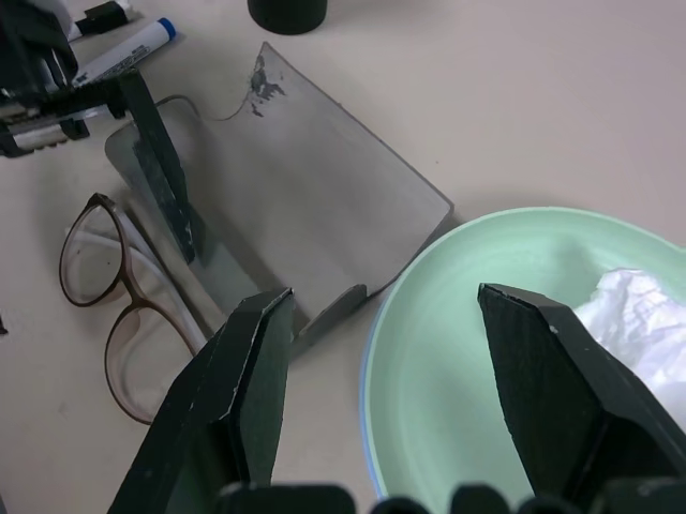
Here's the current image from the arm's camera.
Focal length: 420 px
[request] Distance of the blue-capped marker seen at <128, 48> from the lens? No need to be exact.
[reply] 0.26 meters
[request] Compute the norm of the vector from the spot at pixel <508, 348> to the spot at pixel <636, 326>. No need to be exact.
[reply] 0.12 meters
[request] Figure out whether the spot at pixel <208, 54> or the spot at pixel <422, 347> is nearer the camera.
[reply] The spot at pixel <422, 347>
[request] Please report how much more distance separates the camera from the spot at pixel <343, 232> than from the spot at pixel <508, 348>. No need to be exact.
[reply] 0.15 meters
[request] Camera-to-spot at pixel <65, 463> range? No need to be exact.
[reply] 0.18 meters
